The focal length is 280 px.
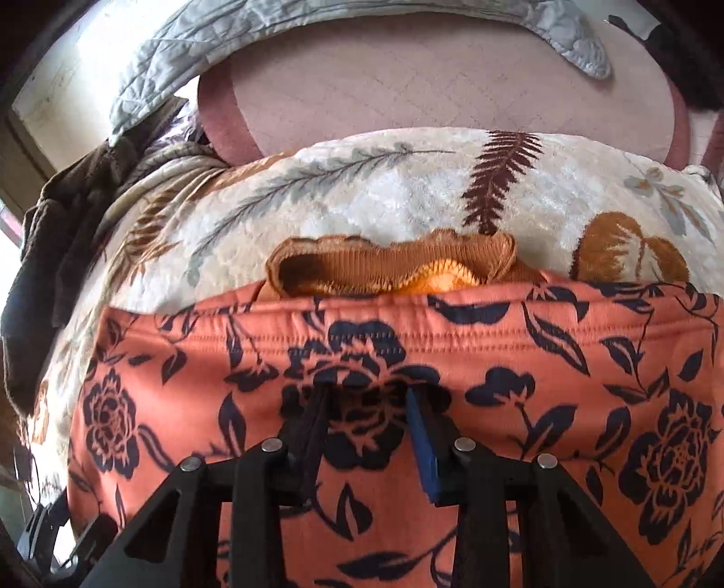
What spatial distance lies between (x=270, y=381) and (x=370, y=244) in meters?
0.09

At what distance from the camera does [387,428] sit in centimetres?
10.7

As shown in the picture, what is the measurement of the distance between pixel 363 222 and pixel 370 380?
0.355ft

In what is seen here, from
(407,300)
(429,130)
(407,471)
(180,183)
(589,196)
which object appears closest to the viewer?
(407,471)

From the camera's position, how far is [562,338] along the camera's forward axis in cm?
9.7

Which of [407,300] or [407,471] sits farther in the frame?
[407,300]

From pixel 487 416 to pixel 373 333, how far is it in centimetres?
5.9

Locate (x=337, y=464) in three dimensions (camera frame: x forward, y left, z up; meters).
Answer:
(0.102, 0.012, -0.060)

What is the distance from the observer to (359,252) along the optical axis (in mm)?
147

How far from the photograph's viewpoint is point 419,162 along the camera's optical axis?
0.20m

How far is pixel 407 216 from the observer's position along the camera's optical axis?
0.558 ft

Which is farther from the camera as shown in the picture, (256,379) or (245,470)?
(256,379)

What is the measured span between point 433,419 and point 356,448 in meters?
0.04

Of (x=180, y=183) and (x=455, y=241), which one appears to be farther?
(x=180, y=183)

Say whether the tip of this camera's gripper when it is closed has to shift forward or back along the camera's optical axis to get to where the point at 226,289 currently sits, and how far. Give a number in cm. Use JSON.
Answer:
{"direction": "forward", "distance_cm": 4.7}

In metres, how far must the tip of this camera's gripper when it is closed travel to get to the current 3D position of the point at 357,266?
0.07

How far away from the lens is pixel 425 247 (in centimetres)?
14.2

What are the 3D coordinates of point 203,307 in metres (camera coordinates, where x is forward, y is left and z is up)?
(0.155, 0.104, 0.007)

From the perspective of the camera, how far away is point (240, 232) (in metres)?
0.20

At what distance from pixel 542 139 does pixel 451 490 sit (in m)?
0.32

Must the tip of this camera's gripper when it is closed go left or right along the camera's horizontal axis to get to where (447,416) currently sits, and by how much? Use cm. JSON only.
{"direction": "right", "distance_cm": 2.8}

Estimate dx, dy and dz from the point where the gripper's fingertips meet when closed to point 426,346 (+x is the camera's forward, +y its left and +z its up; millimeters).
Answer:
(-17, -24, 25)

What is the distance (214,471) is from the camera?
0.07m

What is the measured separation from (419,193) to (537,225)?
0.279 feet

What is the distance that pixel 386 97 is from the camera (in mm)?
228

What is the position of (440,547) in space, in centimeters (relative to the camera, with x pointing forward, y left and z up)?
(7.5, -2.7, -8.6)

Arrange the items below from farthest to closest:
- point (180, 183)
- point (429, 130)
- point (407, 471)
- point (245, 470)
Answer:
point (180, 183) → point (429, 130) → point (407, 471) → point (245, 470)
